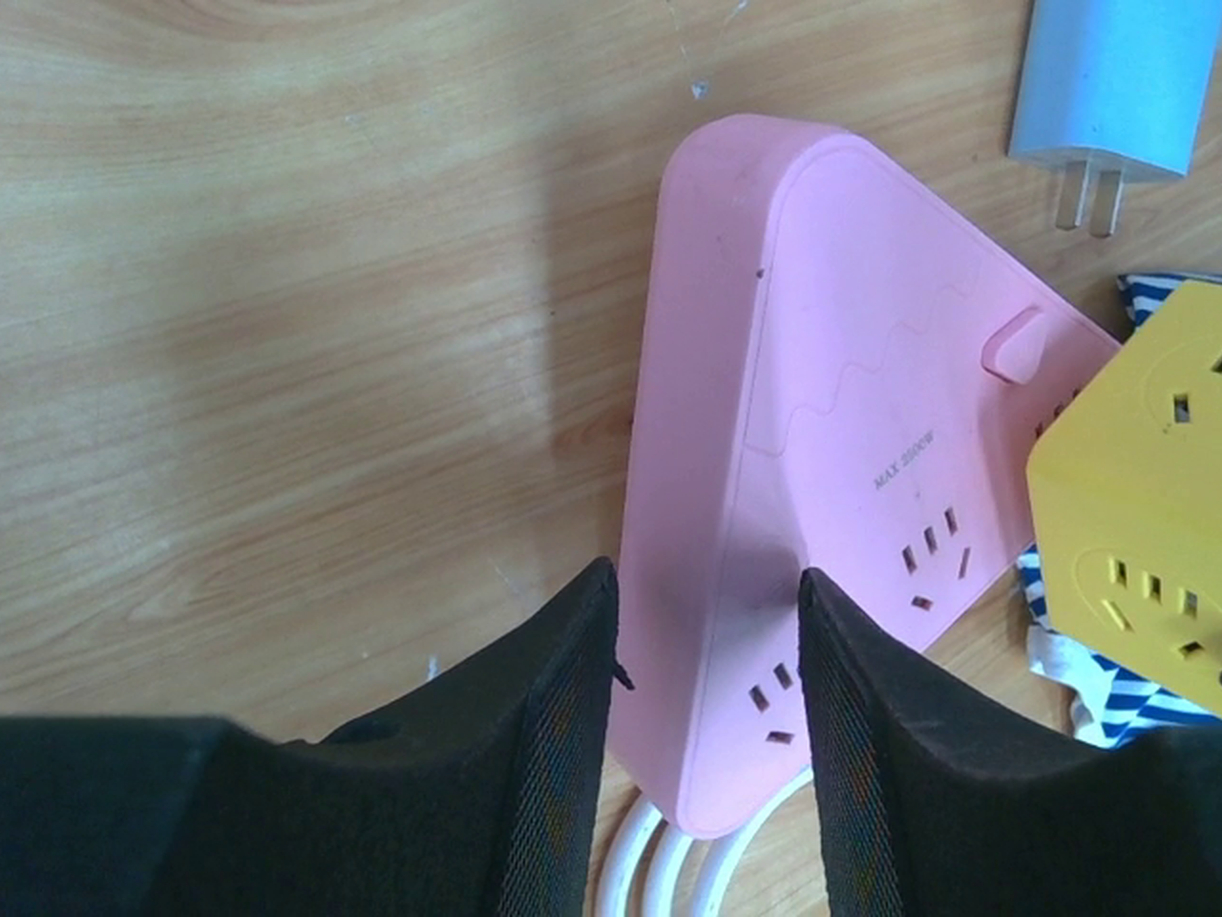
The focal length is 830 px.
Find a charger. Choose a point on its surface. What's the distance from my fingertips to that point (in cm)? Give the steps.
Where the fingertips would meet: at (703, 570), depth ~ 14.9 cm
Charger: at (1117, 52), depth ~ 17.7 cm
Forward = object depth - fingertip depth = 17.7 - 14.9 = 2.8 cm
Right of the fingertips ~ 9.0 cm
Down from the fingertips ~ -10.8 cm
Distance = sqrt(forward**2 + right**2 + down**2) = sqrt(2.8**2 + 9.0**2 + (-10.8)**2) = 14.3 cm
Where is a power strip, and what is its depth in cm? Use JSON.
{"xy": [869, 362], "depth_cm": 13.9}
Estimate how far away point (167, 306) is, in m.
0.128
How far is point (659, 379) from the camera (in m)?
0.136
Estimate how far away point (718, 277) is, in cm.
12.5
